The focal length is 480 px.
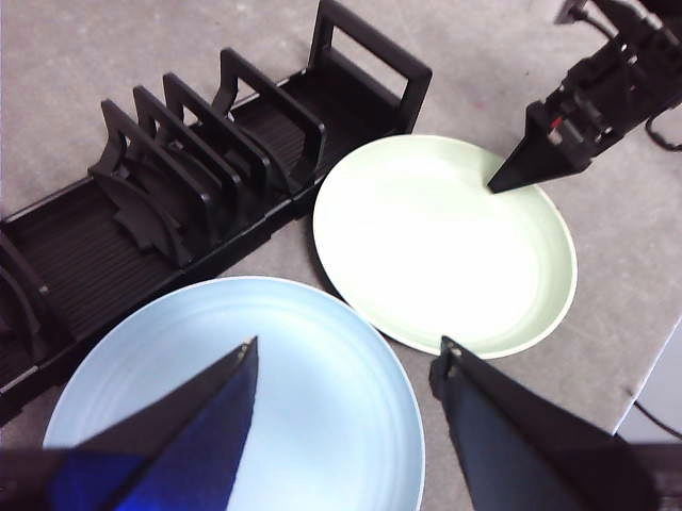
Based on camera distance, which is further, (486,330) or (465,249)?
(465,249)

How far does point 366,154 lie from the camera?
15.47 inches

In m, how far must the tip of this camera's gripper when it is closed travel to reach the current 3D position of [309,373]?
0.19

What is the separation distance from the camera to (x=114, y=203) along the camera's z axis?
34.9 centimetres

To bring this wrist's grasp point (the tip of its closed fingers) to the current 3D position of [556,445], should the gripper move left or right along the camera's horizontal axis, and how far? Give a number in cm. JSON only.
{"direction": "right", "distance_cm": 3.2}

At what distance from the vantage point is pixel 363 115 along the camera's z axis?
43.5 centimetres

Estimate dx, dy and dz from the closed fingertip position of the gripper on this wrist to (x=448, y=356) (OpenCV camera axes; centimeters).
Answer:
(2.4, -0.5, -0.2)

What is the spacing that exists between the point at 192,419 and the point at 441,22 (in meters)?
0.57

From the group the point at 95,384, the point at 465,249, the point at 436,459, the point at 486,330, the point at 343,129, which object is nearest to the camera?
the point at 95,384

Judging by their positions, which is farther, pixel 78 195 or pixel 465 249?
pixel 465 249

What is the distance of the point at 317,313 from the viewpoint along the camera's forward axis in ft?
1.06

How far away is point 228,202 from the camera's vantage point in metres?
0.31

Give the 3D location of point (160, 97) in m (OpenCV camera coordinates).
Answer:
(-0.164, -0.138, 0.423)

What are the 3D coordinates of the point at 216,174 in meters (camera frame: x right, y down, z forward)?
(-0.083, -0.052, 0.305)

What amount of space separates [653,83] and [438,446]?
0.27 metres

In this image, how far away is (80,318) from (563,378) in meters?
0.32

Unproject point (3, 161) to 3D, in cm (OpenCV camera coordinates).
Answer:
(-26.0, -7.2, 36.5)

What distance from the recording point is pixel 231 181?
29.7cm

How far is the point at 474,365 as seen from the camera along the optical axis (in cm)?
11.0

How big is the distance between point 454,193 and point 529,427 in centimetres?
35.0

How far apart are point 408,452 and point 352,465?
34 mm

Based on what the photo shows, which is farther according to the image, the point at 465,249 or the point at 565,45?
the point at 565,45

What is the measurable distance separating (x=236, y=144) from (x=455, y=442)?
0.818ft

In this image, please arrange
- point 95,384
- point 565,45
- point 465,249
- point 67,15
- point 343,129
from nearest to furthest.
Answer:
point 95,384 → point 465,249 → point 343,129 → point 67,15 → point 565,45

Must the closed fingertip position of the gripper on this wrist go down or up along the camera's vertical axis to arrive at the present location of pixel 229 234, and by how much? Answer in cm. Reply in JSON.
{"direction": "up", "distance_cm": 4.4}

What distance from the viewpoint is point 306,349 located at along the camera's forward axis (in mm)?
317

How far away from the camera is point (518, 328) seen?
14.02 inches
